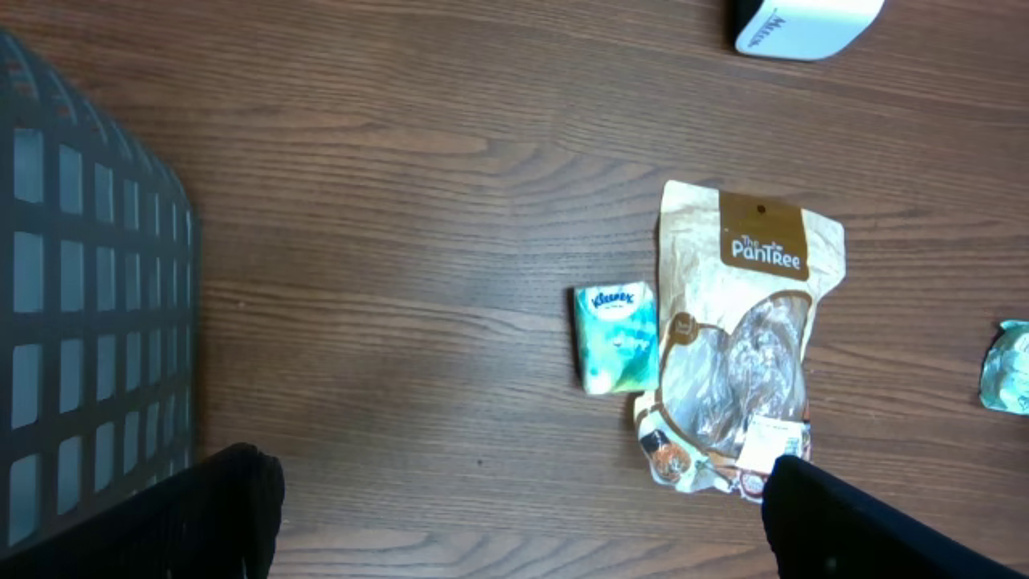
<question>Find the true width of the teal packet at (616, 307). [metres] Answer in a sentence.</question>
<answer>The true width of the teal packet at (616, 307) is 0.054 m.</answer>
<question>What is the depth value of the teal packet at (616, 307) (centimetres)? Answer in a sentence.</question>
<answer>The range from the camera to the teal packet at (616, 307) is 36.0 cm.</answer>
